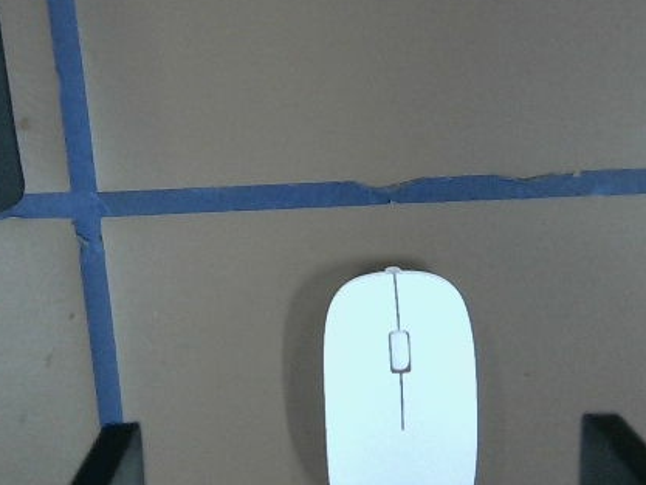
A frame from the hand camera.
hmm, the white mouse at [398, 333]... left of my hand or right? Format: JSON
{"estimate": "right"}
How much farther forward along the gripper's axis is the white mouse than the fingertips? In centimetres, please. Format: JSON
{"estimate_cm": 11.0}
